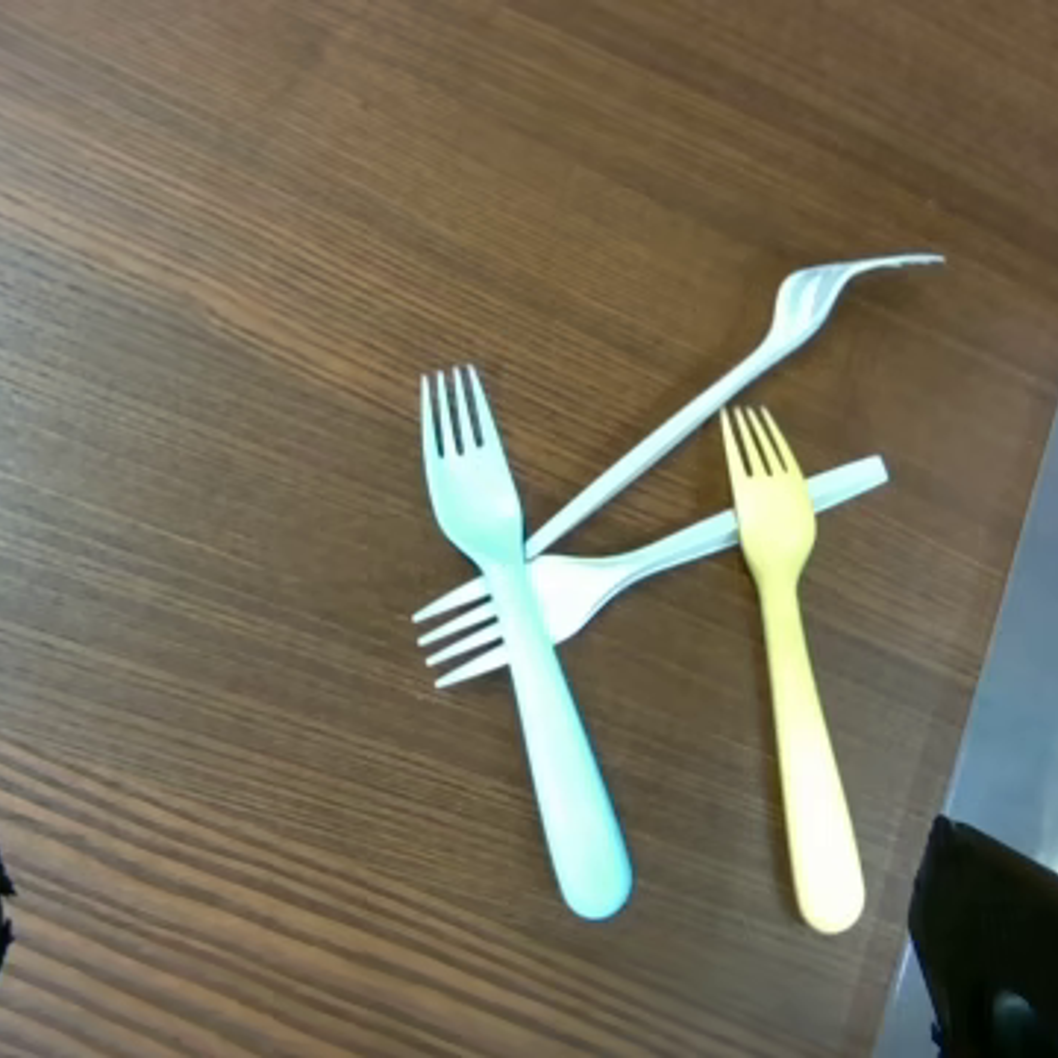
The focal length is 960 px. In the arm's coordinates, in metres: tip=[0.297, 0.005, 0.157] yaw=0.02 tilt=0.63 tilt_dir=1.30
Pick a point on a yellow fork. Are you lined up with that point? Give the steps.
Yellow fork: at (765, 471)
Where the gripper would land if it went straight down: (328, 738)
Gap right in the picture ≈ 0.131 m
Gap up in the picture ≈ 0.080 m
Picture right, in the arm's axes = (cos(yaw), sin(yaw)) = (cos(0.02), sin(0.02)) = (1.000, 0.020)
Picture up, in the arm's axes = (-sin(yaw), cos(yaw)) = (-0.020, 1.000)
Move = gap right × picture right + gap up × picture up = 0.131 × (1.000, 0.020) + 0.080 × (-0.020, 1.000) = (0.129, 0.083) m
New position = tip + move = (0.297, 0.005) + (0.129, 0.083) = (0.426, 0.088) m
Length of the move = √(0.129² + 0.083²) = 0.153 m
Lined up (within 0.02 m)? 0.153 ≥ 0.02, so no
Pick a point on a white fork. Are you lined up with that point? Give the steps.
White fork: at (574, 583)
Where the gripper would land if it went straight down: (328, 738)
Gap right in the picture ≈ 0.068 m
Gap up in the picture ≈ 0.045 m
Picture right, in the arm's axes = (cos(yaw), sin(yaw)) = (cos(0.02), sin(0.02)) = (1.000, 0.020)
Picture up, in the arm's axes = (-sin(yaw), cos(yaw)) = (-0.020, 1.000)
Move = gap right × picture right + gap up × picture up = 0.068 × (1.000, 0.020) + 0.045 × (-0.020, 1.000) = (0.067, 0.046) m
New position = tip + move = (0.297, 0.005) + (0.067, 0.046) = (0.364, 0.051) m
Length of the move = √(0.067² + 0.046²) = 0.081 m
Lined up (within 0.02 m)? 0.081 ≥ 0.02, so no
